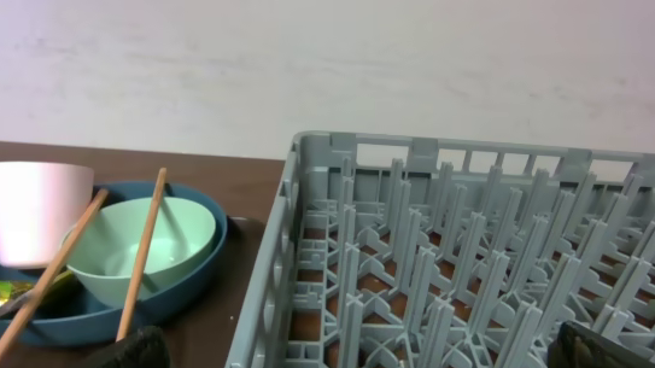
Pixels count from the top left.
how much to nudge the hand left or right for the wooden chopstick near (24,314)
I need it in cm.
20.3 cm left
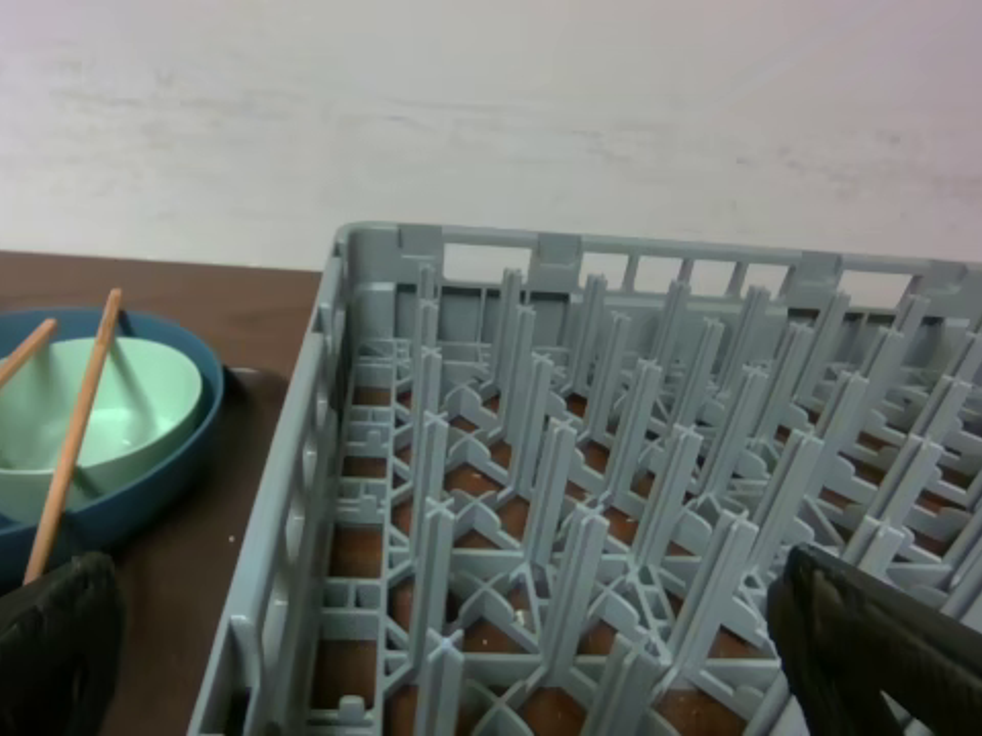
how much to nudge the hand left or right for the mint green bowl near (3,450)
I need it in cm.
22.5 cm left
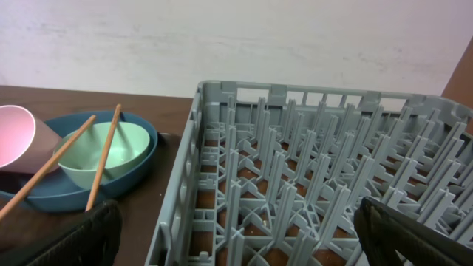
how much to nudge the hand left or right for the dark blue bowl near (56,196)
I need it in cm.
18.6 cm left
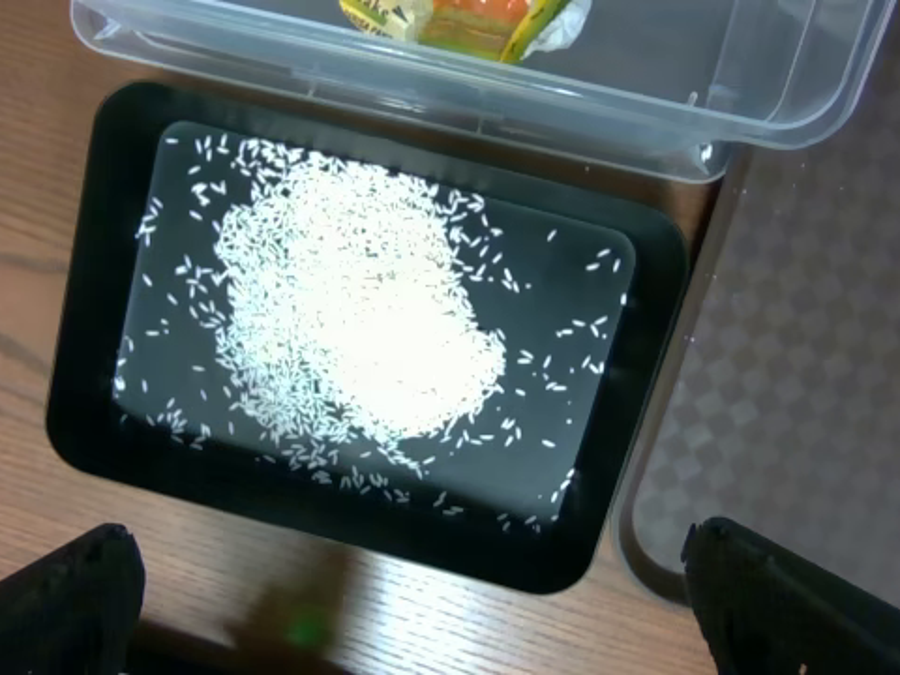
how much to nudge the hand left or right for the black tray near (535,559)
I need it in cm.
6.6 cm right
